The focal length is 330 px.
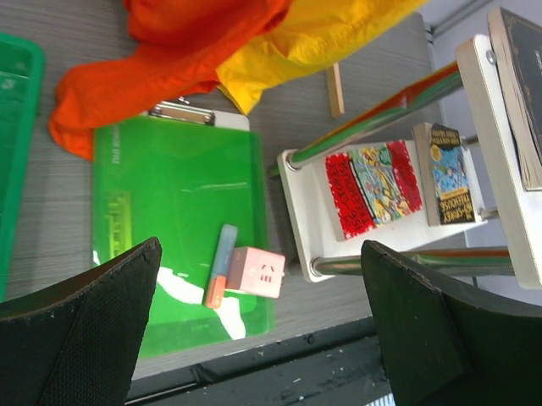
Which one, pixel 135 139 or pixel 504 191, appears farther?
pixel 135 139

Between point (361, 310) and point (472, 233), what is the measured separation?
17.81 inches

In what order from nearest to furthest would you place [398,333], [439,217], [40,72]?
1. [398,333]
2. [40,72]
3. [439,217]

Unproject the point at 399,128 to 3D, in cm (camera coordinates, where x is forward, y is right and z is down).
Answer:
(73.7, 28.4, -16.9)

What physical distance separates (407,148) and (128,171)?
48.9 cm

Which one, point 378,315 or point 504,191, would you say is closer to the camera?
point 378,315

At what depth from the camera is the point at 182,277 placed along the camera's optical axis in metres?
0.447

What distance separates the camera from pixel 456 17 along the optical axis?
861 millimetres

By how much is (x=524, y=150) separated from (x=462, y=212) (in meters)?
0.460

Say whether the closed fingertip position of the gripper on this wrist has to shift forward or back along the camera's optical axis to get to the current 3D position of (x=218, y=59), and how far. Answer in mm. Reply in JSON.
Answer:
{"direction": "forward", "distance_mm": 116}

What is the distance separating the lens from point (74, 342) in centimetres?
8.1

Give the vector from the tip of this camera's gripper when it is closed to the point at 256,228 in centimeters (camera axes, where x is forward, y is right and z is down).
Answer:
(36.7, -2.1, 1.9)

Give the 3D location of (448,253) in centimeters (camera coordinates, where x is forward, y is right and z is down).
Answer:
(30.6, 16.4, 4.5)

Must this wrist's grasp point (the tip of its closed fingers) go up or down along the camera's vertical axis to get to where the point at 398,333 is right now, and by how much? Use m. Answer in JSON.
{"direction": "down", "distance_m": 0.025}

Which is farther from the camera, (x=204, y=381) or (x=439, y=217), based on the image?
(x=439, y=217)

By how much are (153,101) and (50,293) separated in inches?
10.30

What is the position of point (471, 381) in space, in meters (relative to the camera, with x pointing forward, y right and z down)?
(0.073, 0.044, 0.039)

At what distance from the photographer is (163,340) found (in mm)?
424

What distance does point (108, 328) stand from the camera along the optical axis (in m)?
0.099

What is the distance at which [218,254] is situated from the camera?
18.48 inches

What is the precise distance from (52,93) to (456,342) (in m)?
0.493

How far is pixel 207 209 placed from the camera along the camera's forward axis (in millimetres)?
481

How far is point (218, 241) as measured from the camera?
47.6cm

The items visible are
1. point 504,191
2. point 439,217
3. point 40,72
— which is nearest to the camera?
point 504,191

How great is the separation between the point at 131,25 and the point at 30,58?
4.87 inches

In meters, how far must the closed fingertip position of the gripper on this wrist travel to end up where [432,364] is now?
0.080

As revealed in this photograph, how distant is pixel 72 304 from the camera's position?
80 mm
